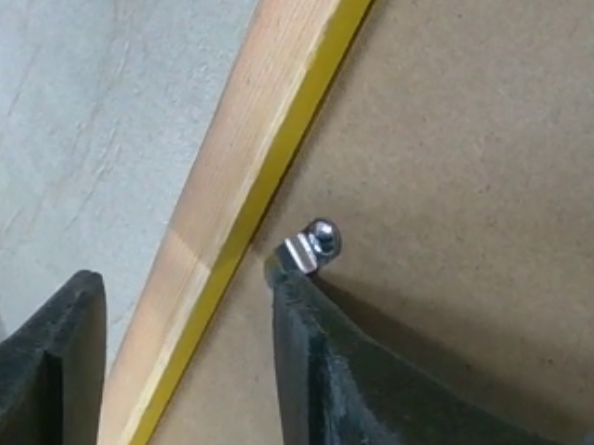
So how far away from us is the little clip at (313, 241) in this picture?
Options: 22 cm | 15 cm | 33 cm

15 cm

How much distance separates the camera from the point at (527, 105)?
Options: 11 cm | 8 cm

11 cm

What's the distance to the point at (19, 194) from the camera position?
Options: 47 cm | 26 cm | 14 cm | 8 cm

26 cm

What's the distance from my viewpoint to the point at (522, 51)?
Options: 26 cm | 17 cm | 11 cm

11 cm

